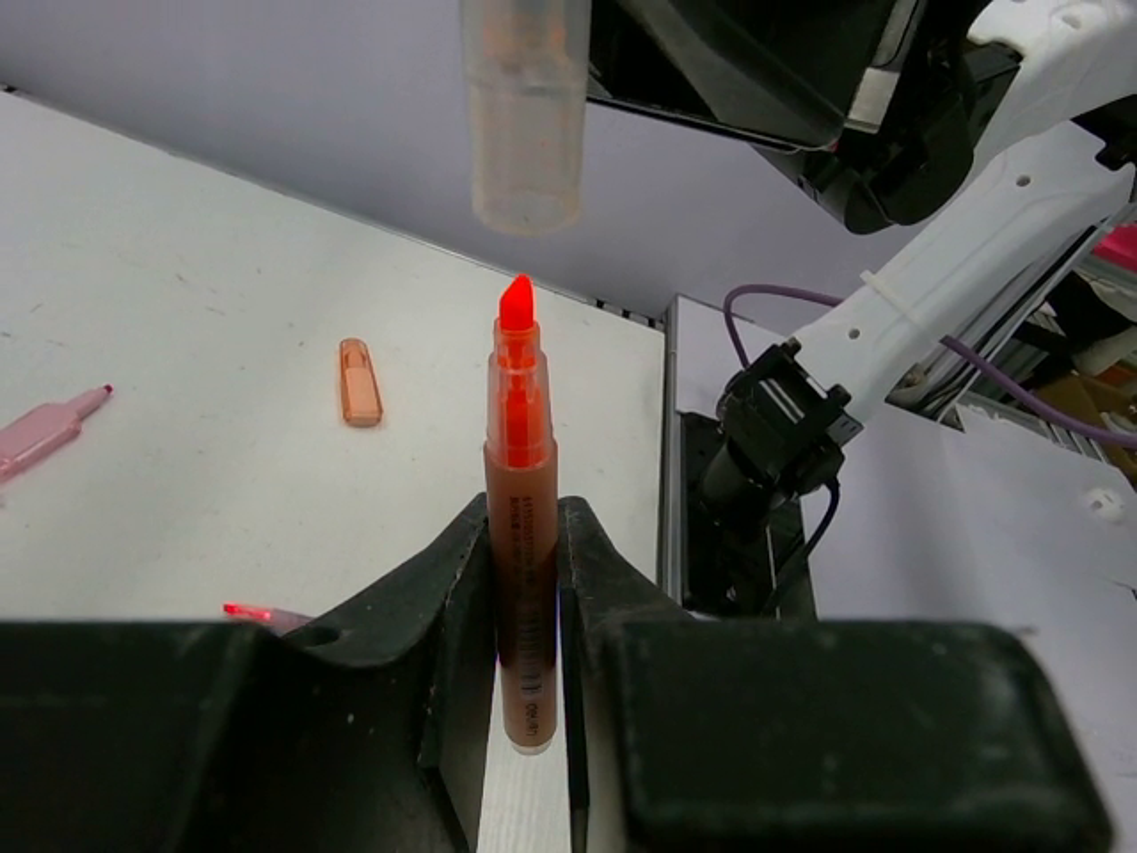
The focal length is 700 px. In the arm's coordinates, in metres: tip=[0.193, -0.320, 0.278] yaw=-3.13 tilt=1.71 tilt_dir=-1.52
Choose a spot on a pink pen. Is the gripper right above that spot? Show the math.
Pink pen: pixel (32, 436)
Going straight down, the gripper lands at: (530, 511)
Error right in the image ≈ -0.235 m
Error up in the image ≈ 0.192 m
Image right, in the arm's axes = (cos(yaw), sin(yaw)) = (cos(-3.13), sin(-3.13)) = (-1.000, -0.012)
Image up, in the arm's axes = (-sin(yaw), cos(yaw)) = (0.012, -1.000)
Move = error right · image right + error up · image up = -0.235 · (-1.000, -0.012) + 0.192 · (0.012, -1.000) = (0.237, -0.189) m
New position = tip + move = (0.193, -0.320) + (0.237, -0.189) = (0.430, -0.509) m
Distance to move = √(0.237² + (-0.189)²) = 0.303 m
Lined up (within 0.02 m)? 0.303 ≥ 0.02, so no
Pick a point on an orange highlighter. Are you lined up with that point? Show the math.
Orange highlighter: pixel (519, 436)
Going straight down, the gripper lands at: (530, 511)
Error right in the image ≈ -0.014 m
Error up in the image ≈ -0.026 m (measured in the arm's xy plane; from this camera angle, the point appears above the landing spot)
Image right, in the arm's axes = (cos(yaw), sin(yaw)) = (cos(-3.13), sin(-3.13)) = (-1.000, -0.012)
Image up, in the arm's axes = (-sin(yaw), cos(yaw)) = (0.012, -1.000)
Move = error right · image right + error up · image up = -0.014 · (-1.000, -0.012) + (-0.026) · (0.012, -1.000) = (0.014, 0.026) m
New position = tip + move = (0.193, -0.320) + (0.014, 0.026) = (0.207, -0.294) m
Distance to move = √(0.014² + 0.026²) = 0.030 m
Lined up (within 0.02 m)? 0.030 ≥ 0.02, so no
